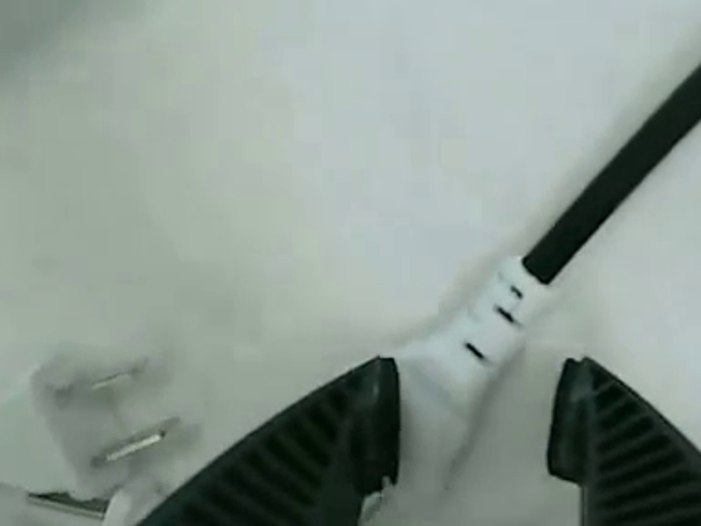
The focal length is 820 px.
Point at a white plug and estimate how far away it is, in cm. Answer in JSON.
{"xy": [55, 439], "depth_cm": 13.0}
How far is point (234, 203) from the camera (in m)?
0.125
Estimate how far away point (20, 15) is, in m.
0.122
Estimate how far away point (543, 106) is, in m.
0.113
